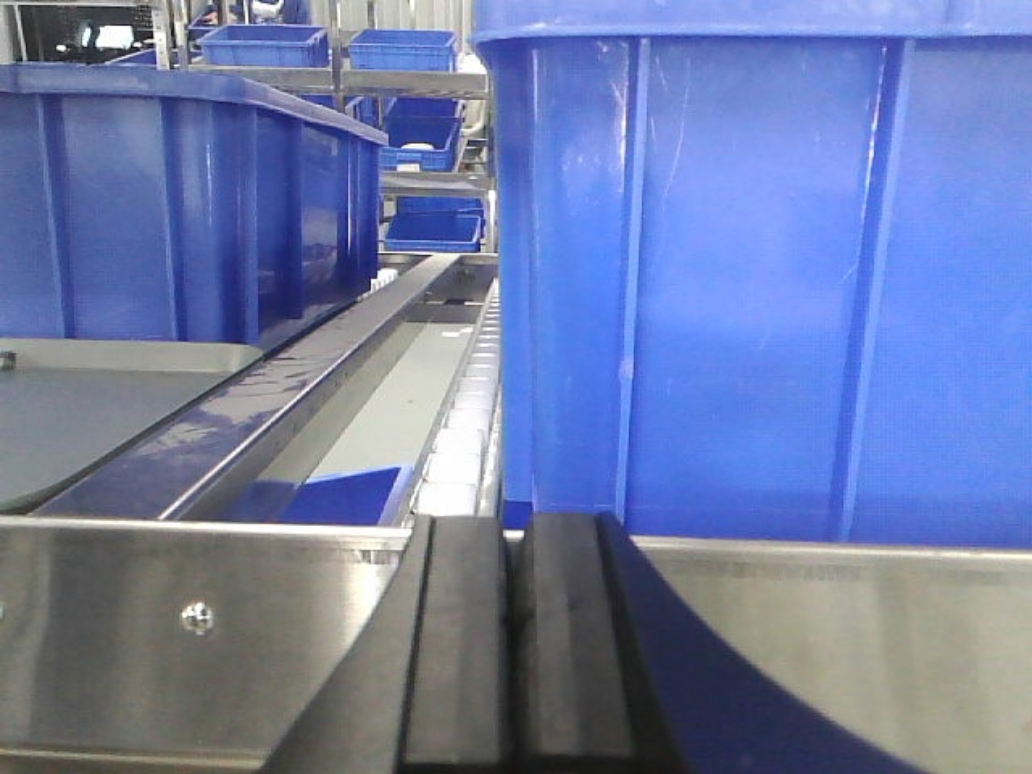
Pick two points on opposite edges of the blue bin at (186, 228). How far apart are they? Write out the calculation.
True span ≈ 14.7 cm
Edge pixels: (182, 339), (193, 73)
Span in the image = sqrt((193 - 182)^2 + (339 - 73)^2) = 266 px
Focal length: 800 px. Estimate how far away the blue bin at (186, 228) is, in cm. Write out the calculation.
Distance from the camera = focal length * true span / span in the image = 800 * 14.7 / 266 = 44.2 cm
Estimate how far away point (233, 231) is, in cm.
46.9
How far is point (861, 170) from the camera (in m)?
0.21
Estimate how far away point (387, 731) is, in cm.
7.1
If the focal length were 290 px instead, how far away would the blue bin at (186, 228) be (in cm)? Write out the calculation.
Distance from the camera = focal length * true span / span in the image = 290 * 14.7 / 266 = 16.0 cm
